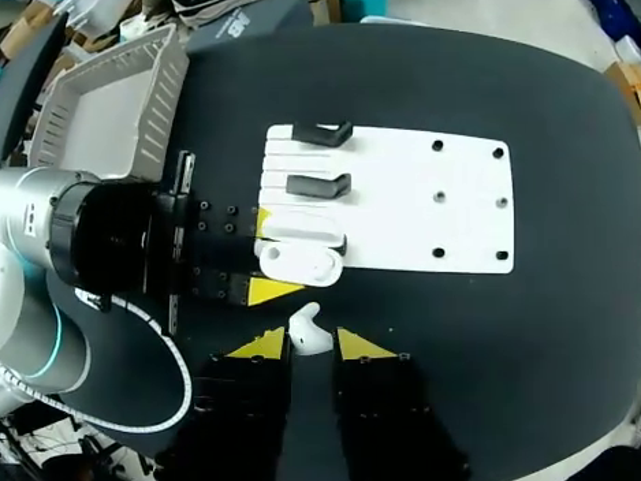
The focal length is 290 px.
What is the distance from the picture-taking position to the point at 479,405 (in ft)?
0.919

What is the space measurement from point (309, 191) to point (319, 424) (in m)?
0.277

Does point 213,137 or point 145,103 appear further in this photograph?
point 213,137

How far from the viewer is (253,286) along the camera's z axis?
0.590ft

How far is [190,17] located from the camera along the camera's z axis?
0.466 meters

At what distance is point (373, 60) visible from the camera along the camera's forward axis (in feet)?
1.071

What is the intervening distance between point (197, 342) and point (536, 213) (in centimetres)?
45.5

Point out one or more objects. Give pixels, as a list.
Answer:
- loose earbud (306,330)

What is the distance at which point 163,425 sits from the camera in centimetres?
29.0

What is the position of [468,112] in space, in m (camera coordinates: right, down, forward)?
(0.189, -0.159, 0.306)

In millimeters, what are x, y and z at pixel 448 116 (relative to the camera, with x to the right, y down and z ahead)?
(161, -151, 308)

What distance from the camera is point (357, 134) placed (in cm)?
31.3

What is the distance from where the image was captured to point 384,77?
0.323 meters

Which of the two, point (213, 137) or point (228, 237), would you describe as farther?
point (213, 137)

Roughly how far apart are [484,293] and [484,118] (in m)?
0.217

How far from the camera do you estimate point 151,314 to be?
1.110 ft

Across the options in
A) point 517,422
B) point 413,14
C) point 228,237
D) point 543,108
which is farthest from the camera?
point 413,14

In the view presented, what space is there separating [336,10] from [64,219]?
1208 mm
